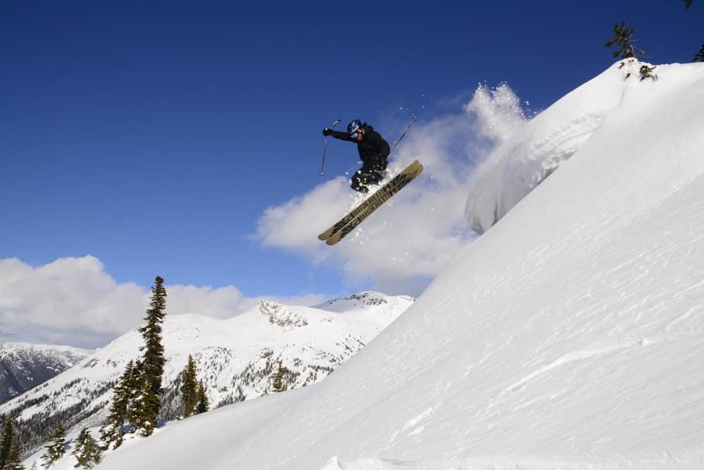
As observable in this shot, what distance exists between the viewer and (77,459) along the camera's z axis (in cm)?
3058

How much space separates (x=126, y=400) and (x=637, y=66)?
4153 cm

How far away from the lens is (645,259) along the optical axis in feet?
15.2

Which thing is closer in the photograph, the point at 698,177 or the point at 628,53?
the point at 698,177

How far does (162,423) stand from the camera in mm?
34750

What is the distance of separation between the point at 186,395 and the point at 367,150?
45.9 meters

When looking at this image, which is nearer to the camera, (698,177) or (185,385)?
(698,177)

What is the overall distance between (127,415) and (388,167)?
29.4m

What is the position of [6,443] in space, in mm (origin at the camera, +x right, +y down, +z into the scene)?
(-43994, 26549, 47125)

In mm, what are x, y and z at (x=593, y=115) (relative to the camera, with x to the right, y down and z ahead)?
(10261, -5048, 15695)

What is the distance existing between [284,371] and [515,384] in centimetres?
5118

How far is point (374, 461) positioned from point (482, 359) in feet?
6.72

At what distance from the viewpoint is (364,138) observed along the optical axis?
15016mm

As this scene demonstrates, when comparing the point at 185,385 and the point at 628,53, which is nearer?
the point at 628,53

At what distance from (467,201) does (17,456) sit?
193 feet

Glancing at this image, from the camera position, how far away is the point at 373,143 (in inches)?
592

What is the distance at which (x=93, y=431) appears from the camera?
65.4 metres

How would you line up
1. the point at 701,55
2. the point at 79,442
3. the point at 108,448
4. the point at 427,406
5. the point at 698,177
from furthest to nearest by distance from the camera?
the point at 79,442, the point at 108,448, the point at 701,55, the point at 698,177, the point at 427,406

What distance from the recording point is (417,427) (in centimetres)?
372

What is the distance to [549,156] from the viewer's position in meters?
16.3

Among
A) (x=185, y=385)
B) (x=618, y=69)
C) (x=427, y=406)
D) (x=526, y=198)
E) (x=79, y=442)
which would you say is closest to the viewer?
(x=427, y=406)

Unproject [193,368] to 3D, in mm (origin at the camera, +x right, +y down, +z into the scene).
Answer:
(-20202, 17008, 47281)

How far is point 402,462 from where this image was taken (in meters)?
2.97
